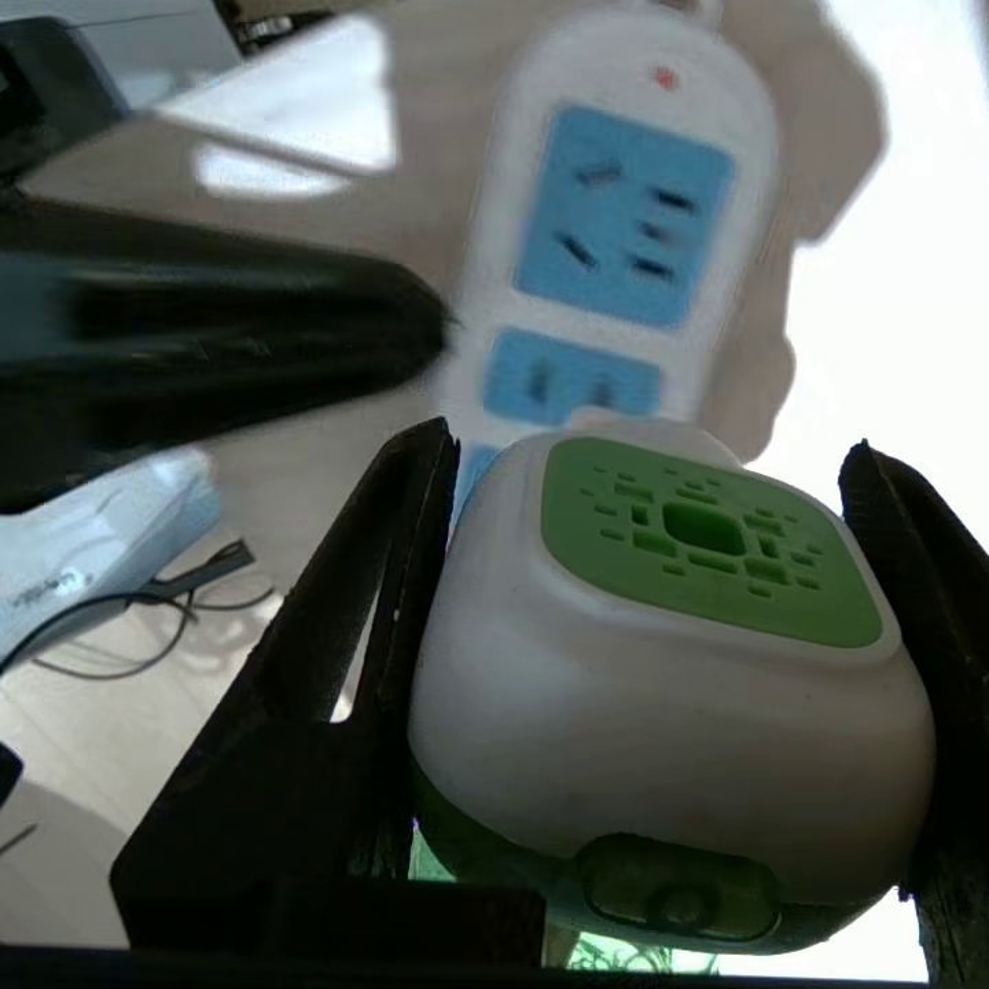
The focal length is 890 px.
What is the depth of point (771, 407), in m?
0.204
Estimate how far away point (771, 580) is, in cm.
8.7
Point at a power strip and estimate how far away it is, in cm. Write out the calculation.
Location: (629, 187)
Opposite edges: (472, 228), (738, 285)
Span in pixels = √((738 - 472)² + (285 - 228)²) = 272 px
Actual span ≈ 5.8 cm
Depth = focal length × actual span / span in pixels = 890 × 5.8 / 272 = 19.0 cm
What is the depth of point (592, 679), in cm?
7.2
